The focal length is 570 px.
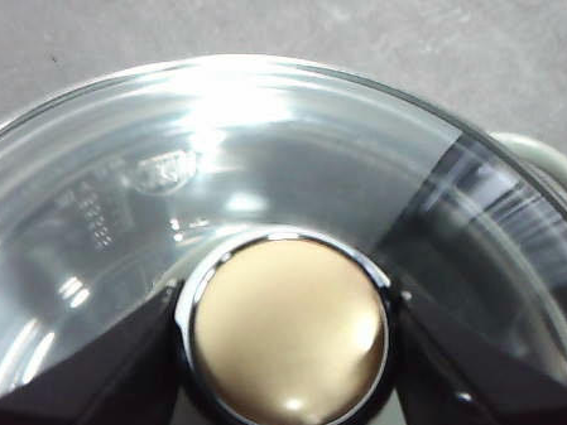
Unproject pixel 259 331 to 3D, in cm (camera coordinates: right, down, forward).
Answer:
(-0.4, 2.2, 10.6)

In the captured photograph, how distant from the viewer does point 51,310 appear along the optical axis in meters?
0.202

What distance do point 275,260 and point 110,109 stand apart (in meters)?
0.119

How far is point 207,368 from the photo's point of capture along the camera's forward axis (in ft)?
0.338

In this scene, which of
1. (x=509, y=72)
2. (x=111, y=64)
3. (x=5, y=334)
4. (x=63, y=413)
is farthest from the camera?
(x=509, y=72)

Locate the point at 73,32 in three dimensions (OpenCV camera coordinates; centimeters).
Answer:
(-14.6, -12.6, 39.6)

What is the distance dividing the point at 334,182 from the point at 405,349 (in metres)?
0.117

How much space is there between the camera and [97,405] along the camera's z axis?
8.1cm

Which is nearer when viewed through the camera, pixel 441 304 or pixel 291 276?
pixel 291 276

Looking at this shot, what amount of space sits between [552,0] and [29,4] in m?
0.405

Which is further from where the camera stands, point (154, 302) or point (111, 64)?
point (111, 64)

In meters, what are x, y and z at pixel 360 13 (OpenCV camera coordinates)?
(0.059, -0.154, 0.434)

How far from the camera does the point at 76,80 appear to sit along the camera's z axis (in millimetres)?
377

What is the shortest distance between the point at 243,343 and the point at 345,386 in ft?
0.064

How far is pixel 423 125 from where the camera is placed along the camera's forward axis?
211 millimetres

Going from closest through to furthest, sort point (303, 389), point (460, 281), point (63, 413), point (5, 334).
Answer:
point (63, 413) → point (303, 389) → point (5, 334) → point (460, 281)

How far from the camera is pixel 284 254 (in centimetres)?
11.5

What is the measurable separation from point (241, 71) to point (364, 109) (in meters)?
0.048

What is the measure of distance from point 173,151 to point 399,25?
28.3cm

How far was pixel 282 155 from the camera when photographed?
216mm

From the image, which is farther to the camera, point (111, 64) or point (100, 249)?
point (111, 64)

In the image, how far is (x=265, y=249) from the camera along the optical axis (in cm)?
11.5

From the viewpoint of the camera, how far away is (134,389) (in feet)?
0.305
